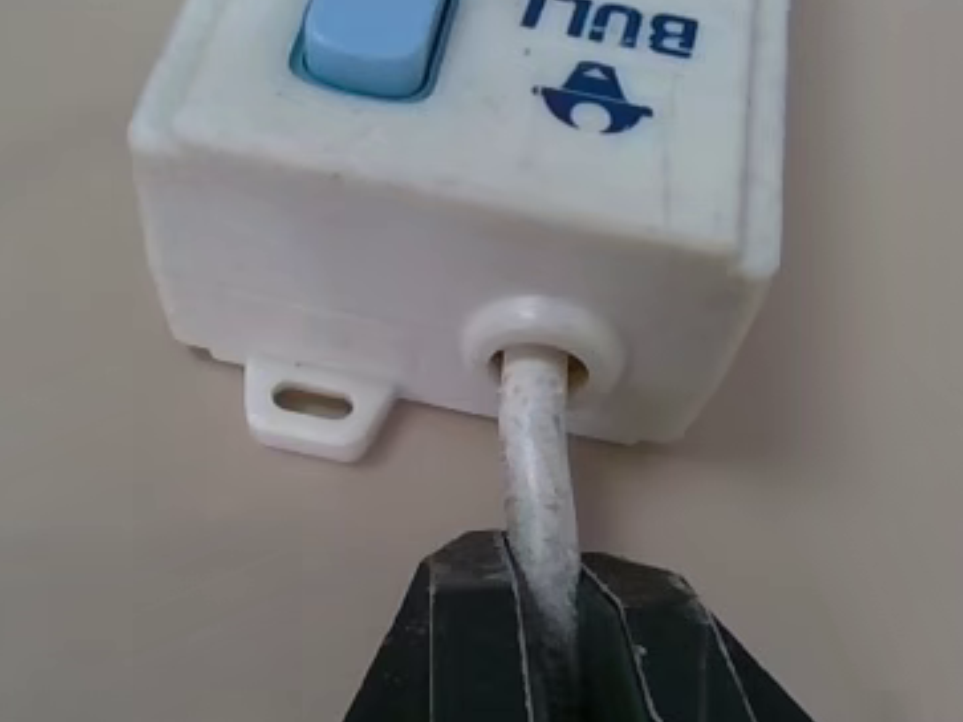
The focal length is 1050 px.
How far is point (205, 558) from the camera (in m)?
0.118
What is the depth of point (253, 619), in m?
0.116
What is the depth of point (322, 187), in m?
0.101
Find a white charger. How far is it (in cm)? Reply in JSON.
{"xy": [457, 120], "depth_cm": 10.3}
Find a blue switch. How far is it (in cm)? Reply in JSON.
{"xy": [375, 11], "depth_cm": 10.2}
